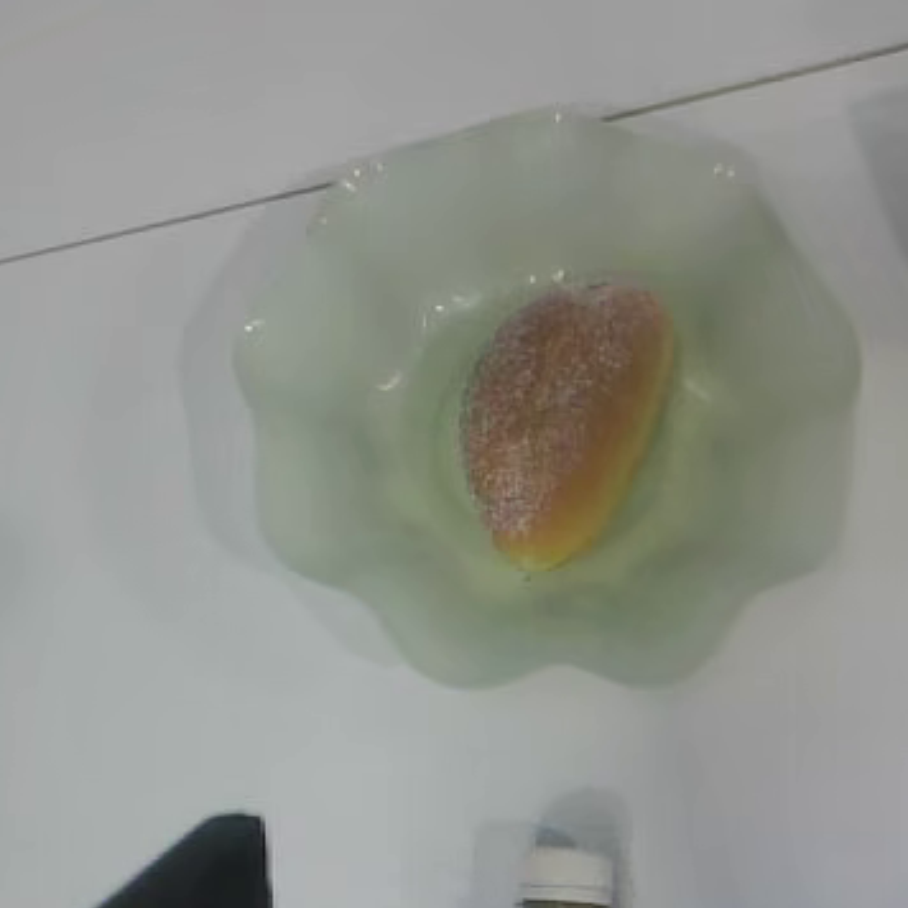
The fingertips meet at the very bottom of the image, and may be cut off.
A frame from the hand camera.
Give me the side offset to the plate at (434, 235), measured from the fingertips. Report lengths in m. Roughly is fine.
0.06 m left

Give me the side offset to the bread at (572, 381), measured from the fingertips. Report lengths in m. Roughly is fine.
0.01 m left

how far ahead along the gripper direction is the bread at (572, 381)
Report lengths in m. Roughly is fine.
roughly 0.32 m

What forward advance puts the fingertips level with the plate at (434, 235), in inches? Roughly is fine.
roughly 15 in

